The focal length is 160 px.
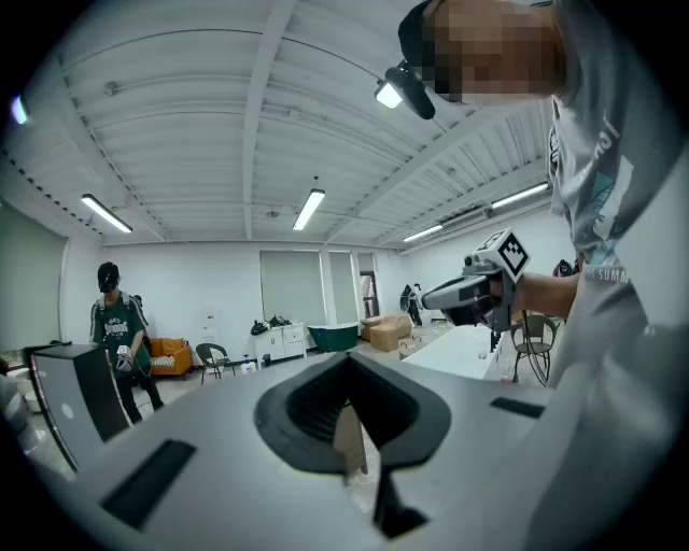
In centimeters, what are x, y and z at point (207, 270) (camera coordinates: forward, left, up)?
(276.6, 287.1, 7.0)

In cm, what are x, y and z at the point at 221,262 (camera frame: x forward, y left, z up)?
(295.6, 264.9, 25.6)

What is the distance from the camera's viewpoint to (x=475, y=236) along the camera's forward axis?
11.827 ft

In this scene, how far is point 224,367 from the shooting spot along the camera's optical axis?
2546 mm

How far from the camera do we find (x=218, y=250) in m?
2.943

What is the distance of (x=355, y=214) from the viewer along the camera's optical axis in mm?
2948

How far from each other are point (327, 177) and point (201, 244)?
2.998 metres

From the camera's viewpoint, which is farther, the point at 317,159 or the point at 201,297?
the point at 201,297

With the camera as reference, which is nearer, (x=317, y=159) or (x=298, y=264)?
(x=317, y=159)

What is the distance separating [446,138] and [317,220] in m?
2.641

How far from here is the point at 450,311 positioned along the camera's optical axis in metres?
0.240

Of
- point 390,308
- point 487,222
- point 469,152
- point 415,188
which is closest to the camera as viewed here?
point 469,152

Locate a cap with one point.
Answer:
(108, 273)

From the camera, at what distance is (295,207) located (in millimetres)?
2652

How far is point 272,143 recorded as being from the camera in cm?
133.7

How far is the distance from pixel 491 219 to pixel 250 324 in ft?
19.875

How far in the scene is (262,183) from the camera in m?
1.912

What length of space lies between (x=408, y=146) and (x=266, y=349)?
385.4 centimetres
